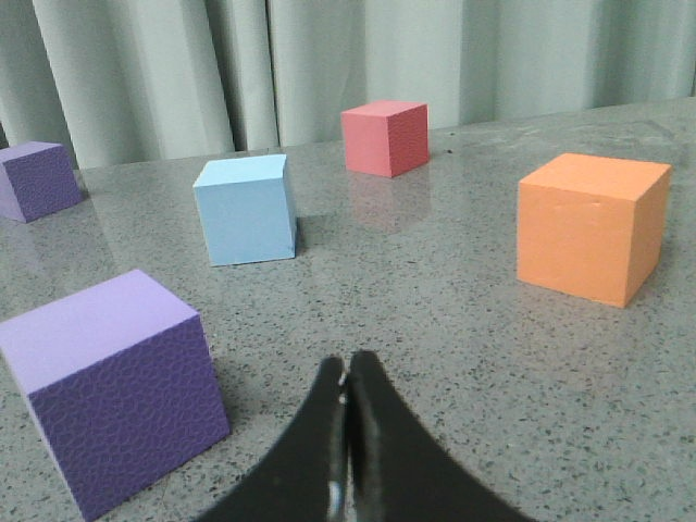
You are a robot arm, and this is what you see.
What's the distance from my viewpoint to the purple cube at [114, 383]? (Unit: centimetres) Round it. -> 19 cm from the camera.
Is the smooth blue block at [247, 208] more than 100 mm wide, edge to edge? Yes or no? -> No
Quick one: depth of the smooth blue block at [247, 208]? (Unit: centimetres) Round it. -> Roughly 36 cm.
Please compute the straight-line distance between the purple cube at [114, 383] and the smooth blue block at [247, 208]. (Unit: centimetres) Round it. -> Roughly 19 cm.
